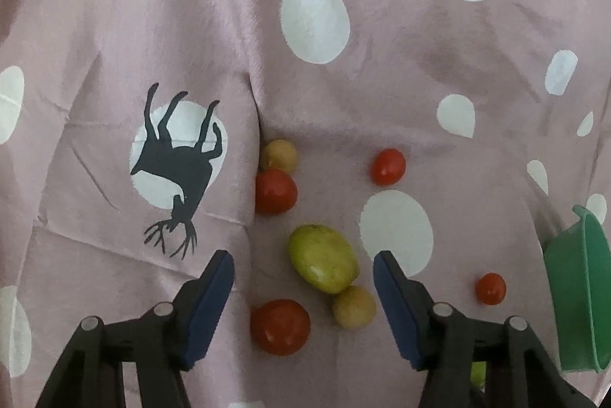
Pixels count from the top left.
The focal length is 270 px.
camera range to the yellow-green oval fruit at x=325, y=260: 14.0 centimetres
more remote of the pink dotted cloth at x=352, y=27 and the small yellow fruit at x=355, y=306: the pink dotted cloth
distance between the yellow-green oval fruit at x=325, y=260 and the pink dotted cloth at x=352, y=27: 19.2 centimetres
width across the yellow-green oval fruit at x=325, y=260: 4.4 centimetres
